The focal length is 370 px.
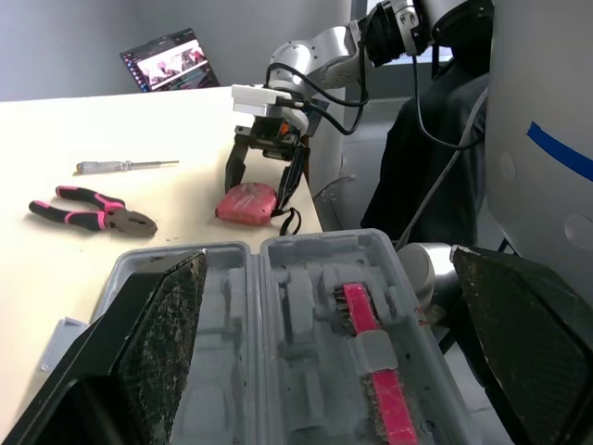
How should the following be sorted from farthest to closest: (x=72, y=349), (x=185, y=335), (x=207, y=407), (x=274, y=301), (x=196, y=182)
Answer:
(x=196, y=182) > (x=274, y=301) > (x=207, y=407) > (x=185, y=335) > (x=72, y=349)

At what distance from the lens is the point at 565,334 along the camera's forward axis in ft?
0.20

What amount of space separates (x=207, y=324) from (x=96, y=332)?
0.713 ft

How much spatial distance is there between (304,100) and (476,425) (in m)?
0.31

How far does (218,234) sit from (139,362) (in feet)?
1.01

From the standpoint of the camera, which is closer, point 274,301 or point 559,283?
point 559,283

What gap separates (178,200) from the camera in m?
0.41

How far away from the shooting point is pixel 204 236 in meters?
0.36

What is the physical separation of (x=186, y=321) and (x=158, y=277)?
1.7 cm

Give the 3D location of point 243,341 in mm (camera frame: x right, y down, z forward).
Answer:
(-41, 83, 253)

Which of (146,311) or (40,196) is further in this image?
(40,196)

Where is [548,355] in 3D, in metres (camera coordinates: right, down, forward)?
(0.045, 0.024, 0.066)

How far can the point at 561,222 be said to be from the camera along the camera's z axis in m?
0.20

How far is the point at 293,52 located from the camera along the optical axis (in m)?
0.40

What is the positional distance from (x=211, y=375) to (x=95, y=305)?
0.411ft

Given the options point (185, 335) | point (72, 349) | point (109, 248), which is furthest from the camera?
point (109, 248)

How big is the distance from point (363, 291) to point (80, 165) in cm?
39.0

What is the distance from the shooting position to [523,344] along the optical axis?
7.3 cm

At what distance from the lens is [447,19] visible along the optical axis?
1.100ft

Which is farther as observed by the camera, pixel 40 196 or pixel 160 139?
pixel 160 139

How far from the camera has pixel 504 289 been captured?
3.16 inches

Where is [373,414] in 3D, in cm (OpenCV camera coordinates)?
(4.4, 11.8, 22.2)

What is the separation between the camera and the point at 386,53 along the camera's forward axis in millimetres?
379
